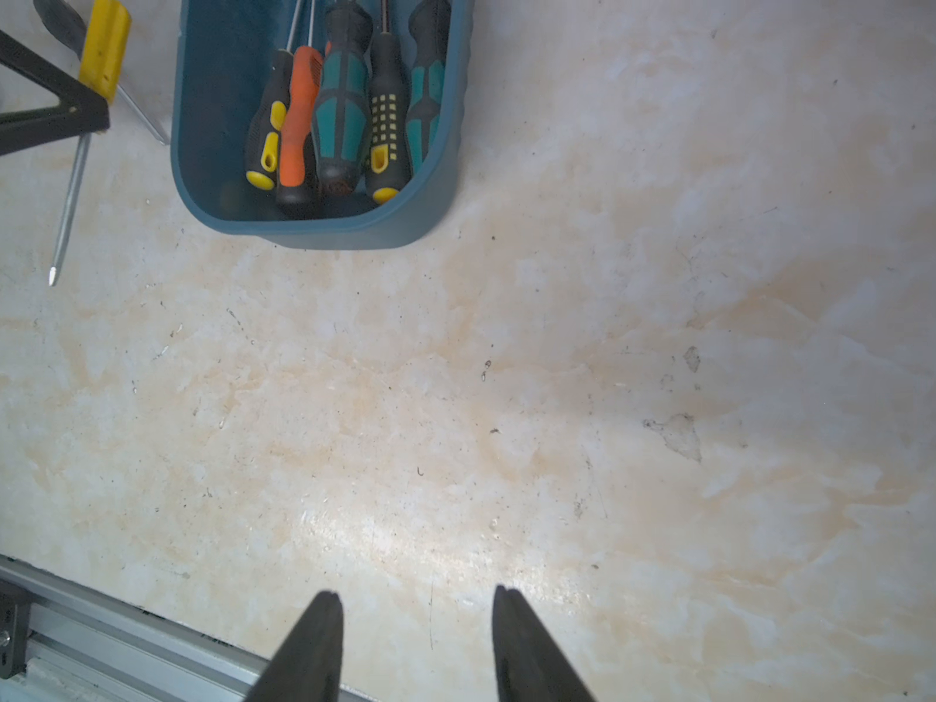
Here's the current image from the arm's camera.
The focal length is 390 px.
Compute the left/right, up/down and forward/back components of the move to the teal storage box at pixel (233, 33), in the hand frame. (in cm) 12 cm to the left, then 15 cm up, then 24 cm forward
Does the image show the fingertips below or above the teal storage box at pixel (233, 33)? Below
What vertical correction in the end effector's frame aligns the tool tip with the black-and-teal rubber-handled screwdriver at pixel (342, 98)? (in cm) 11 cm up
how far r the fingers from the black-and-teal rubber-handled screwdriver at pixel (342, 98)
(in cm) Around 21 cm
